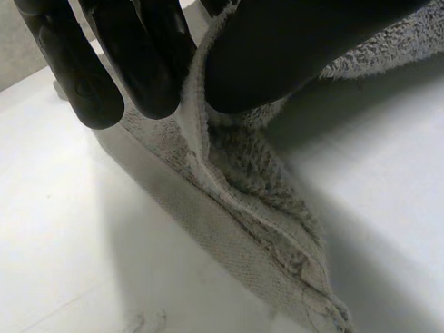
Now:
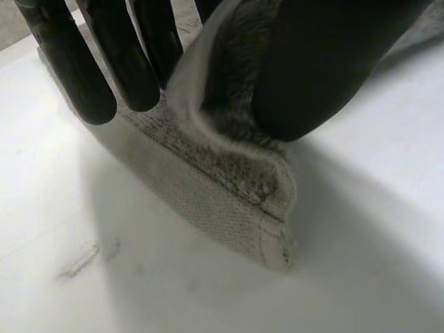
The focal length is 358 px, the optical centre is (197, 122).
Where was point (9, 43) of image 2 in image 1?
[31, 71]
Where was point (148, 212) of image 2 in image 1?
[195, 279]
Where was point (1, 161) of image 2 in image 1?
[31, 204]
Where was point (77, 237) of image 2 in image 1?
[119, 303]
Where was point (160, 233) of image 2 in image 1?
[210, 306]
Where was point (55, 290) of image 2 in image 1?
out of view
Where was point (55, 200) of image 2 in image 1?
[92, 257]
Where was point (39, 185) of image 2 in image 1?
[73, 237]
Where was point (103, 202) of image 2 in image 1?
[145, 263]
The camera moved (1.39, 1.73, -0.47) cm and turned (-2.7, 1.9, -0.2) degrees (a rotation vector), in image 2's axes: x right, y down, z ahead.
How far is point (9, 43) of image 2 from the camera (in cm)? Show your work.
Same point in image 1: (31, 71)
Lens distortion: small
With the camera's turn undone = (31, 71) rotated by (2.7, -1.9, 0.2) degrees = (15, 52)
Disparity in y = 52 - 43 = 9 px, too small to triangulate
Estimated depth ≈ 60.9 cm
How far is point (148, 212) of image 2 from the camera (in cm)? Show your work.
Same point in image 1: (195, 279)
Lens distortion: small
With the camera's turn undone = (195, 279) rotated by (2.7, -1.9, 0.2) degrees = (183, 259)
Disparity in y = 259 - 212 = 47 px
Pixels from centre = 259 - 122 = 137 px
Depth = (focal length · move down - pixels from centre · move ahead) / disparity = (358 · 1.73 - 137 · (-0.47)) / 47 = (619.34 - (-64.39)) / 47 = 683.73 / 47 = 14.5 cm
